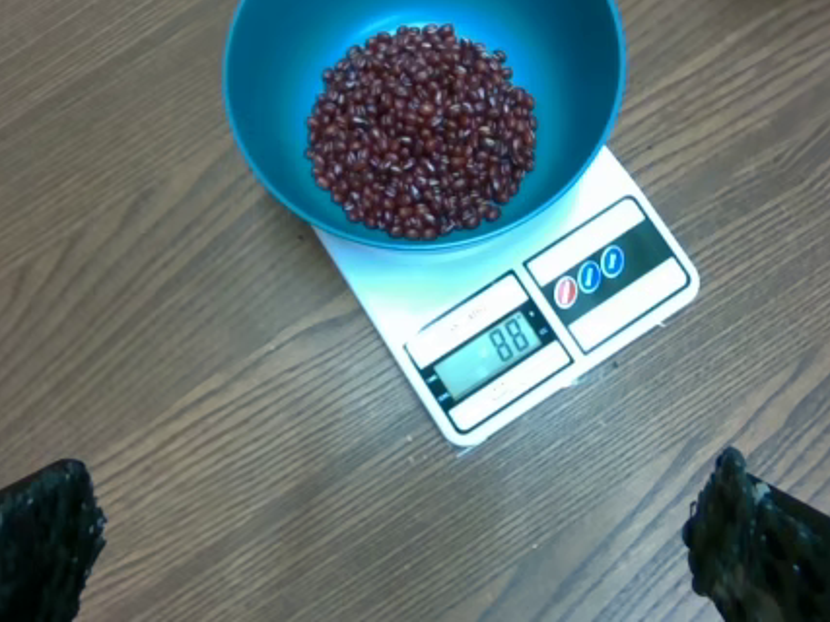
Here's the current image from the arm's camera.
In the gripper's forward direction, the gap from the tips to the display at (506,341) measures 0.199 meters.
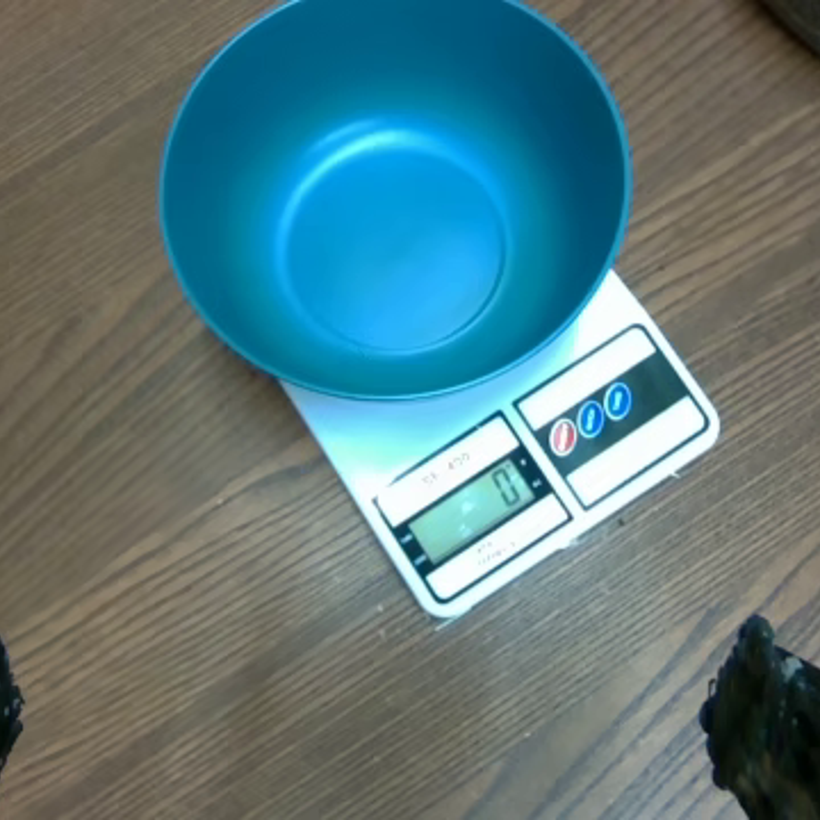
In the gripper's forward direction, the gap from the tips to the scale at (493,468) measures 0.204 meters.
